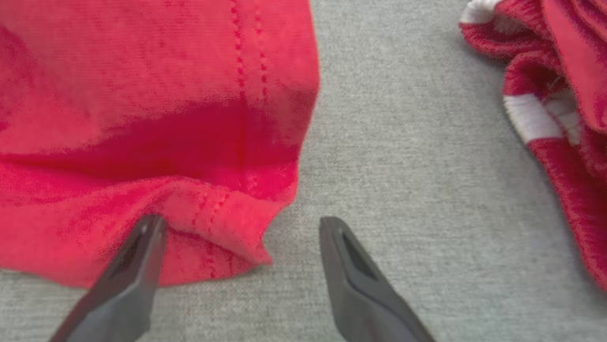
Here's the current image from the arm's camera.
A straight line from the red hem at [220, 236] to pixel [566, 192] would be one hundred thirteen millimetres long.
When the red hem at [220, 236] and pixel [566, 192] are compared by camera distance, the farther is pixel [566, 192].
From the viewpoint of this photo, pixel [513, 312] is one hundred eighteen millimetres away.
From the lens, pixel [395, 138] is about one hundred forty-nine millimetres away.
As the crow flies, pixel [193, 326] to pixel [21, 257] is fifty millimetres.
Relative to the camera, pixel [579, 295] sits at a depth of one hundred twenty-six millimetres.
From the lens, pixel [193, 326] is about ninety-six millimetres away.
